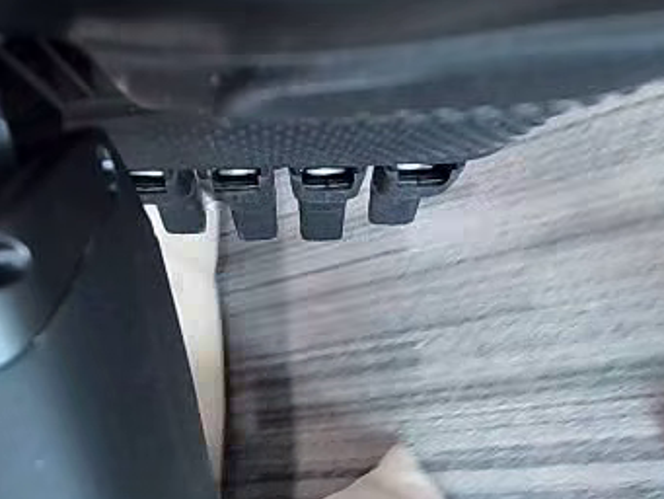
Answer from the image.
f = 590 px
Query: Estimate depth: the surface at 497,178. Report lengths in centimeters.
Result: It's roughly 48.5 centimeters from the lens.
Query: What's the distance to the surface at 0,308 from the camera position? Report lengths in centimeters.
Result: About 4.5 centimeters.
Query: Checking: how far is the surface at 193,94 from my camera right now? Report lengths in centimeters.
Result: Looks like 6.3 centimeters.
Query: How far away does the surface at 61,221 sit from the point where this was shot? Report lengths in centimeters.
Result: I'd estimate 5.2 centimeters.
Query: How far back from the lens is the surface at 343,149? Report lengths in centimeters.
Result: Roughly 8.4 centimeters from the viewpoint.
